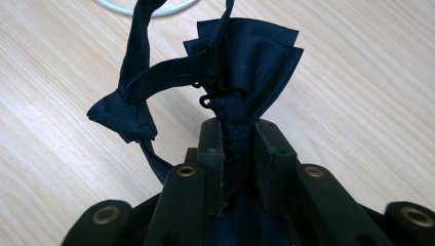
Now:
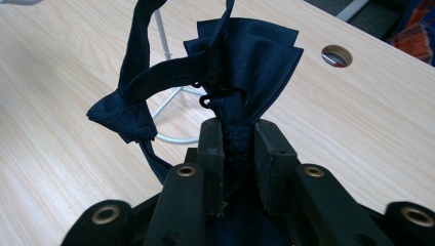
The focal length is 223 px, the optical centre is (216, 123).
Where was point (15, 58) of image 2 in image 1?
out of view
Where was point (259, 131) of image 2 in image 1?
on the gripper
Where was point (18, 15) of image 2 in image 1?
out of view
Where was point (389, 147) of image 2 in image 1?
[423, 38]
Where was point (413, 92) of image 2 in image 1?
out of view
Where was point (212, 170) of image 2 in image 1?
on the gripper
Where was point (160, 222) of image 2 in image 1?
on the gripper
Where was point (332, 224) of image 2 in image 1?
on the gripper
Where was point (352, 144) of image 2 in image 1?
[376, 32]
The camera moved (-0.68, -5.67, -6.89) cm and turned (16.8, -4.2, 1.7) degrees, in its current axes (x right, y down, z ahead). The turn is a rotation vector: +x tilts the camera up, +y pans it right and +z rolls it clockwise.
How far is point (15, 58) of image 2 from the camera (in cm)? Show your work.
Match in image 1: out of view, so can't triangulate
Estimated depth ≈ 35.0 cm
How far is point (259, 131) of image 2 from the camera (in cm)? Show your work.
Match in image 1: it moves with the camera, so can't triangulate
Estimated depth ≈ 9.2 cm
